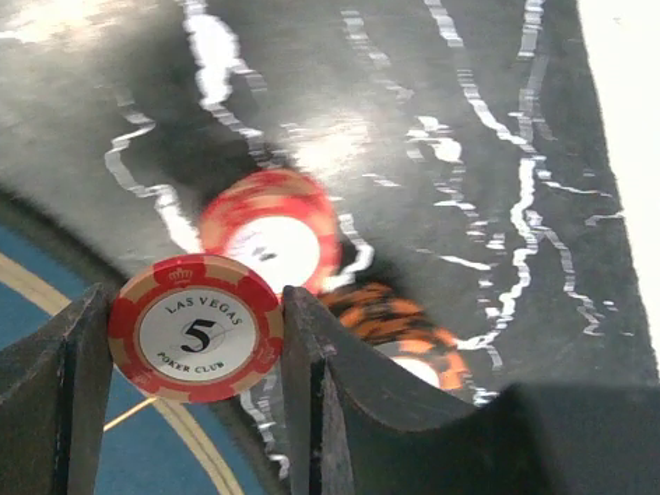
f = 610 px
| farther target (the surface at (642, 344), the surface at (599, 48)) | The surface at (642, 344) |
| the surface at (168, 95) z-depth | 19 centimetres |
| farther from lens, the surface at (239, 16) or the surface at (621, 59) | The surface at (621, 59) |
| the surface at (168, 95) ↔ the surface at (462, 134) distance | 10 centimetres |
| the surface at (462, 134) depth estimate | 21 centimetres |
